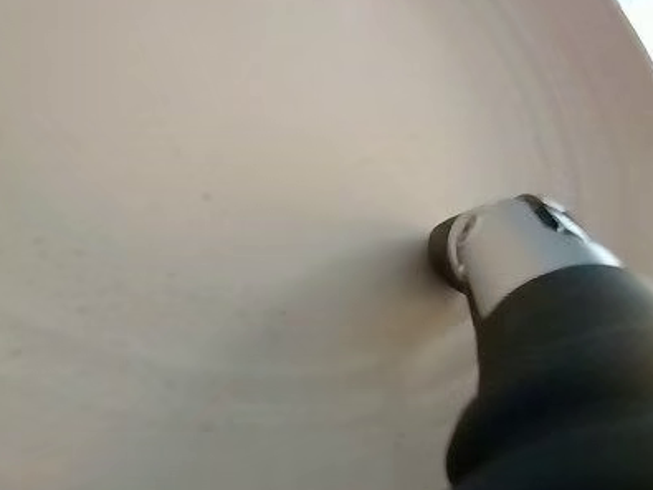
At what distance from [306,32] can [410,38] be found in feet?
0.103

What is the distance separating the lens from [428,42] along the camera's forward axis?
6.11 inches

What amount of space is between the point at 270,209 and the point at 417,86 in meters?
0.059

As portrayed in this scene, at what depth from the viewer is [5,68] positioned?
0.107m

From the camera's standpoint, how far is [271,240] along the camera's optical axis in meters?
0.119

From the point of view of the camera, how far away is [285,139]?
0.429 ft

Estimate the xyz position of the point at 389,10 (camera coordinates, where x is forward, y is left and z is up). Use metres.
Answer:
(0.154, -0.018, 0.066)

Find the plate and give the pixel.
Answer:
(190,234)

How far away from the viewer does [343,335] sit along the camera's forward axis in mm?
111

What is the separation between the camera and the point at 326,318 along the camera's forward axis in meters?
0.113

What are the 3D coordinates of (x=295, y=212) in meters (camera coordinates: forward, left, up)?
(0.124, 0.008, 0.007)

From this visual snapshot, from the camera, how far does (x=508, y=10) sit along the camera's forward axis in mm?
157

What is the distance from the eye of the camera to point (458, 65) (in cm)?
15.4
